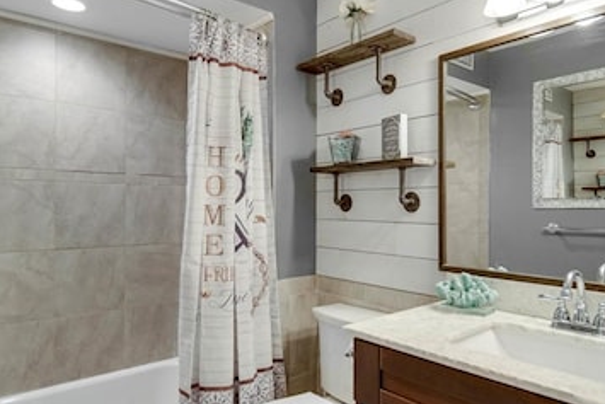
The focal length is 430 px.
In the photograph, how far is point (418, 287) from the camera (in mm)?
1789

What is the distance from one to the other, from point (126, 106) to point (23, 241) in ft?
2.94

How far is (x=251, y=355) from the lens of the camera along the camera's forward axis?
1.86m

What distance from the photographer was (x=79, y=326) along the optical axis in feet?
7.61

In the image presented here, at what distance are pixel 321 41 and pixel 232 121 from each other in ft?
2.45

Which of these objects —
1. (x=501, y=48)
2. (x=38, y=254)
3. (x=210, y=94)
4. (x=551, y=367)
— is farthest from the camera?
(x=38, y=254)

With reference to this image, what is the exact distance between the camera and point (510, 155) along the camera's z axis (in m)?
1.51

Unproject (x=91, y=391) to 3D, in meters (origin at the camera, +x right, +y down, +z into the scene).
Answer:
(-1.12, 1.01, 2.29)

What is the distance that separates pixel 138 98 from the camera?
2.53 meters

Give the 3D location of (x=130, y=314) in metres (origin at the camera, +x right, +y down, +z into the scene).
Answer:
(-0.99, 0.65, 2.49)

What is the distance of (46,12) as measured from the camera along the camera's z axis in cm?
213

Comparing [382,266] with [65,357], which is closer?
[382,266]

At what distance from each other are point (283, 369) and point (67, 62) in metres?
1.94

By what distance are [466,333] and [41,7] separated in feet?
7.54

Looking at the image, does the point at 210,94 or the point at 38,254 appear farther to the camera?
the point at 38,254

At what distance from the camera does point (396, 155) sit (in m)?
1.77

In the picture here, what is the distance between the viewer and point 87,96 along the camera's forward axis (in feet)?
7.77

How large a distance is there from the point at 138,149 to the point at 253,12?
1032 millimetres

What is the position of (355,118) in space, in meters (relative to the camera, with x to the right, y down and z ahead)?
(0.26, -0.40, 2.06)

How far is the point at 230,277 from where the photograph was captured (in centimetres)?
182

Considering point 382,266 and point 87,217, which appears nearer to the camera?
point 382,266

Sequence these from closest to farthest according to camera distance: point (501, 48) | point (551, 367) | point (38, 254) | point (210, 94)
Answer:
point (551, 367), point (501, 48), point (210, 94), point (38, 254)

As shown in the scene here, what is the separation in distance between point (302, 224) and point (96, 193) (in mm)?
1160
